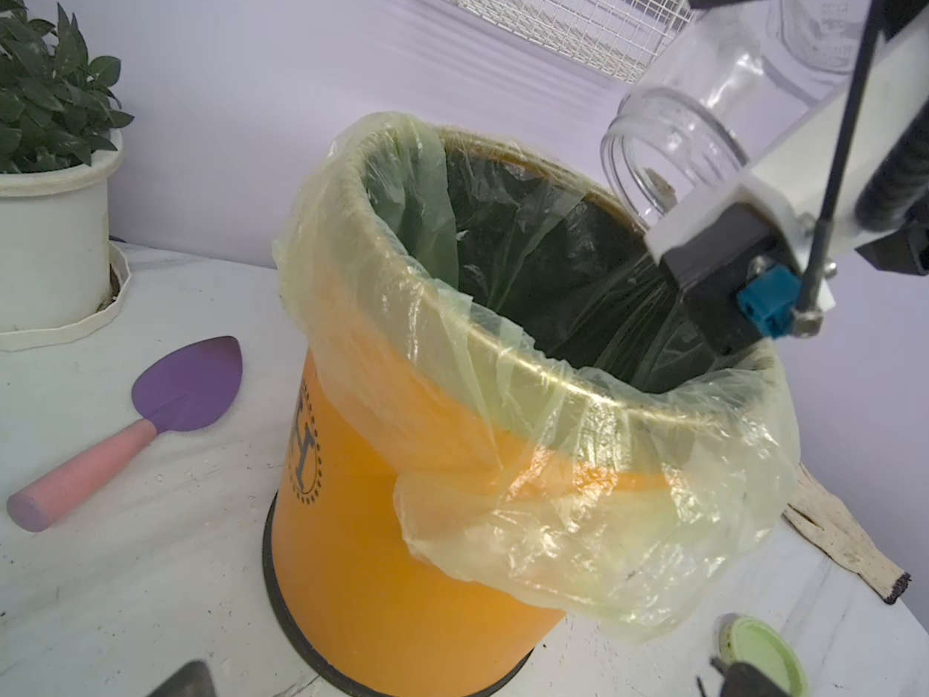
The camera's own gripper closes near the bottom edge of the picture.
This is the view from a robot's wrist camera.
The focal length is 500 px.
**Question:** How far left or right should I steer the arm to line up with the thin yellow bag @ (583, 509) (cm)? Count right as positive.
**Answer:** +3.3

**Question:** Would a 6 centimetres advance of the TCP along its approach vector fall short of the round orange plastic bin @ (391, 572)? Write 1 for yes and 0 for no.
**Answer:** 1

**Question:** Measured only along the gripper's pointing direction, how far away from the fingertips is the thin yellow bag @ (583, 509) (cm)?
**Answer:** 6.3

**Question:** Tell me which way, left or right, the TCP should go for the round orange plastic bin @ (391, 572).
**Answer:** left

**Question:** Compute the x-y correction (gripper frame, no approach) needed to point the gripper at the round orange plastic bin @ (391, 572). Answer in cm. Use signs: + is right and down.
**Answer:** [-4.2, +9.0]

